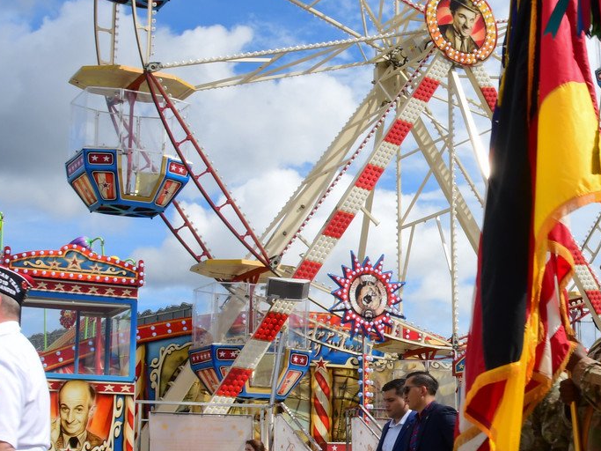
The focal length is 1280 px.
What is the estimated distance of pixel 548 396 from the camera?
575cm

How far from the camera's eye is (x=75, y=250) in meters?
14.8

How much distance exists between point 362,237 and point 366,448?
9.31 metres

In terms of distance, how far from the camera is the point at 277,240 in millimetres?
23113

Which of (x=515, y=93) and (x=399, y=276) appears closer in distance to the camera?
(x=515, y=93)

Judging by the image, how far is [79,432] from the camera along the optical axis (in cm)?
1378

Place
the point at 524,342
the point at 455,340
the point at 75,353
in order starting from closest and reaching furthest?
the point at 524,342, the point at 75,353, the point at 455,340

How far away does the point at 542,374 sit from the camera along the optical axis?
5.48 meters

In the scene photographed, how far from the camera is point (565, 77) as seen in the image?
18.0 feet

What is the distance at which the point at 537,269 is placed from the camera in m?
5.34

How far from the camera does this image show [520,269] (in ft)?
17.7

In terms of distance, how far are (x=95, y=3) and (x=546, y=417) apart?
17.3 meters

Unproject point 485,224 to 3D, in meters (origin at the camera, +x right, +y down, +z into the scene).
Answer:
(0.81, -0.01, 5.65)

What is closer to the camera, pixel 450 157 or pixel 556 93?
pixel 556 93

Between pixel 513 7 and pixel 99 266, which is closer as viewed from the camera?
pixel 513 7

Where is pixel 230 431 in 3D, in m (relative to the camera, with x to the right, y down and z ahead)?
(-0.73, 2.24, 14.39)

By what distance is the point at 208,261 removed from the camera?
22.7m

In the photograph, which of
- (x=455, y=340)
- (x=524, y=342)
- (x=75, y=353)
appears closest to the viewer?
(x=524, y=342)

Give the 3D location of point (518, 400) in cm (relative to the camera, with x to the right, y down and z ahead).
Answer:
(88, 71, 514)

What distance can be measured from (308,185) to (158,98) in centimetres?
373

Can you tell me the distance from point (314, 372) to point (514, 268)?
11.4 m

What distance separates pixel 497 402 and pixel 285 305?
646 inches

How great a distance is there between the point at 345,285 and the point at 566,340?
634 inches
